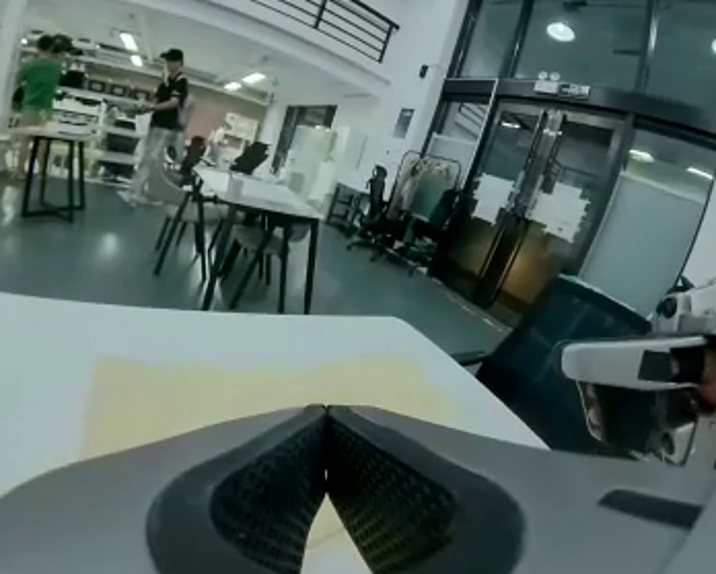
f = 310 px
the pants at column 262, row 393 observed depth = 410 mm.
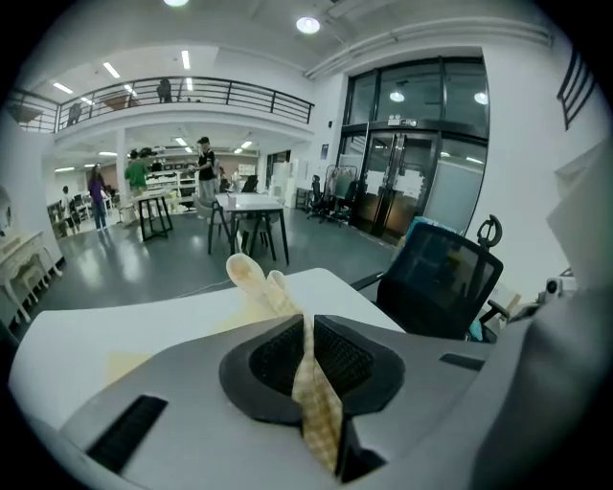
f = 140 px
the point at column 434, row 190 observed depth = 2163 mm.
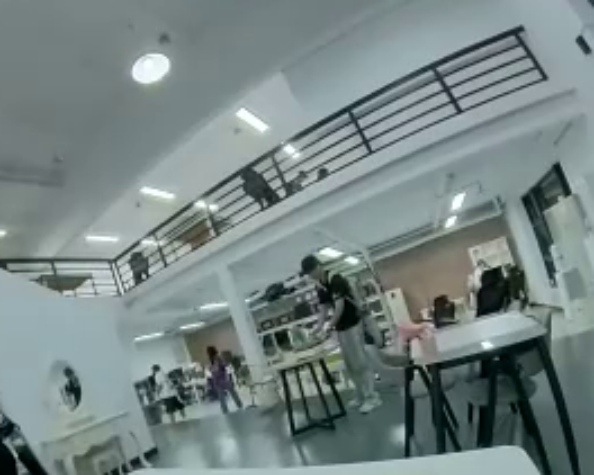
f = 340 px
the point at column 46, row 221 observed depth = 7464 mm.
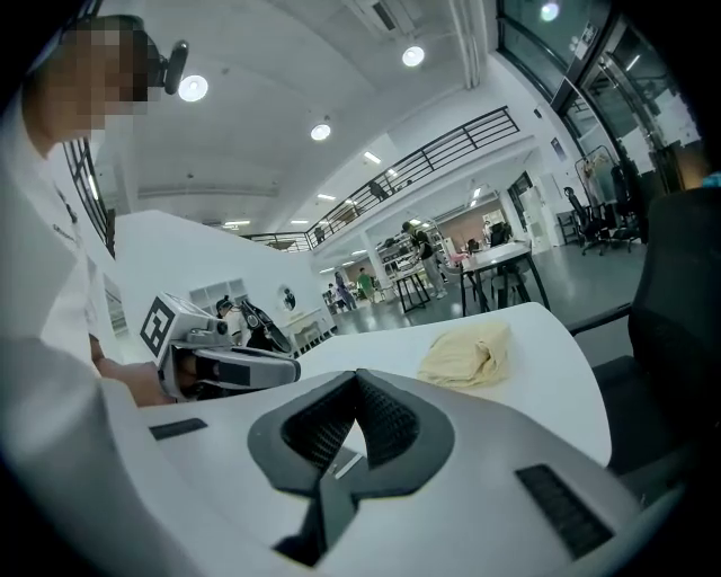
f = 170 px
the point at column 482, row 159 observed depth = 3009 mm.
